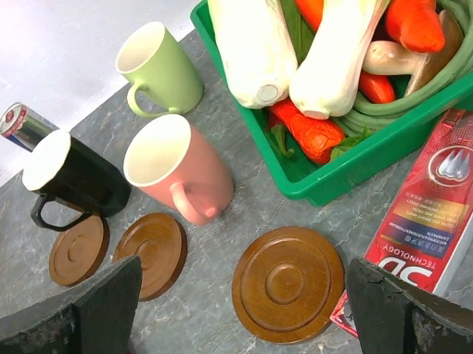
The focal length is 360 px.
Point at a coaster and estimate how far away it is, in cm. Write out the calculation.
Position in the image: (288, 273)
Endpoints: (264, 339), (310, 229)
Size in pixels = √((310 - 264)² + (339 - 229)²) = 119 px
Real size ≈ 10.8 cm
Depth = focal length × real size / size in pixels = 360 × 10.8 / 119 = 32.7 cm
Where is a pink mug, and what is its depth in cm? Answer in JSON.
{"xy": [184, 161], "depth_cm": 33.0}
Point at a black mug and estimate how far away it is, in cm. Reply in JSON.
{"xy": [66, 173], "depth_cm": 41.8}
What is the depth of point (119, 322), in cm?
12.5
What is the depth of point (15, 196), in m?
0.68
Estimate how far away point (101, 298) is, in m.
0.11
